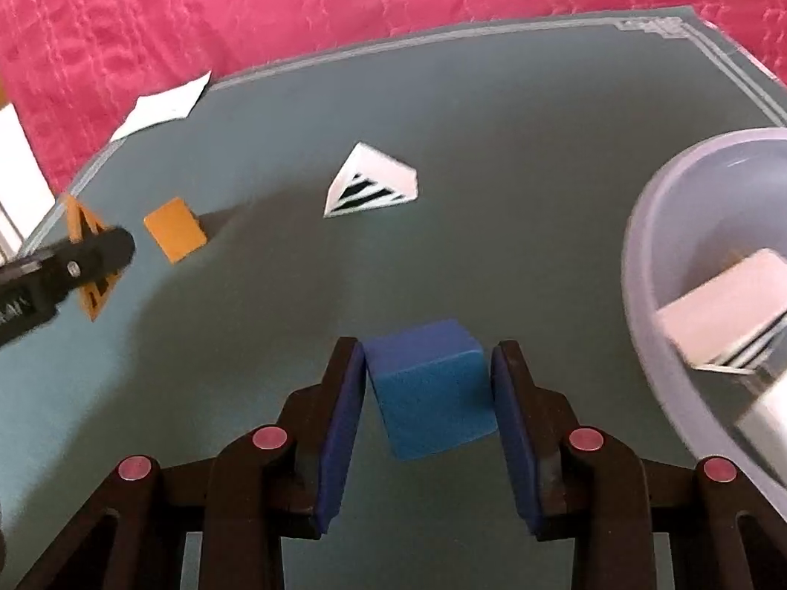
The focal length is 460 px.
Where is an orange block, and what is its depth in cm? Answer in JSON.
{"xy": [175, 229], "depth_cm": 27.1}
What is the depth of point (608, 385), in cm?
16.3
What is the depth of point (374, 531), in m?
0.138
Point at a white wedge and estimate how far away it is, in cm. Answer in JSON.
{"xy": [372, 183], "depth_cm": 26.6}
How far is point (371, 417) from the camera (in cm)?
17.5
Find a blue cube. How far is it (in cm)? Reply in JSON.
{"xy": [432, 391], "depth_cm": 11.1}
